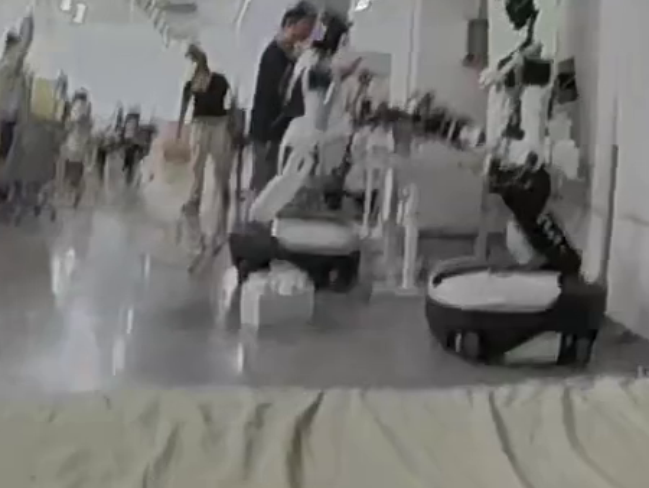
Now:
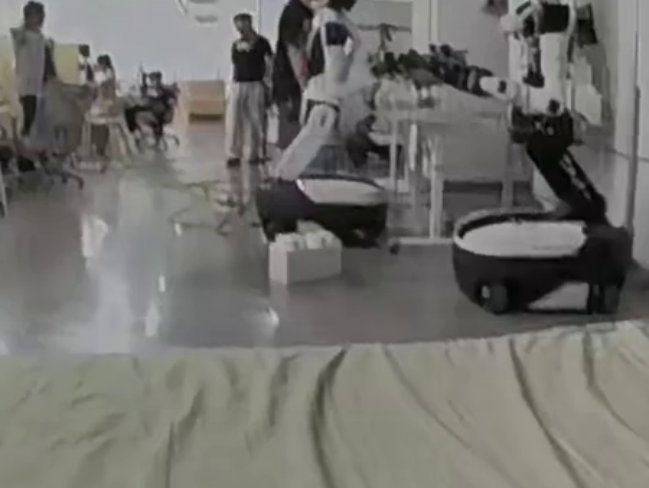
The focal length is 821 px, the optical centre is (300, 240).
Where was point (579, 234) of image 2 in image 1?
[553, 287]
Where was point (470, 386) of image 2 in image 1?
[450, 436]
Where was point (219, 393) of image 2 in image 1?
[194, 434]
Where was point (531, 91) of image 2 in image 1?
[510, 144]
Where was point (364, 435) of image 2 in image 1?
[342, 482]
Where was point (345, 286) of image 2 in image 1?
[316, 331]
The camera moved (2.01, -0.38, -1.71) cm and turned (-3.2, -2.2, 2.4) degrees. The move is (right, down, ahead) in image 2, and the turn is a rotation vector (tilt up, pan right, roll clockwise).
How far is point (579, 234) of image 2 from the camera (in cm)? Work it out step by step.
In image 1: (553, 287)
Lens distortion: too large to triangulate
Depth ≈ 310.6 cm
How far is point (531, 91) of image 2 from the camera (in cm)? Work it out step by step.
In image 1: (510, 144)
Lens distortion: too large to triangulate
Depth ≈ 303.4 cm
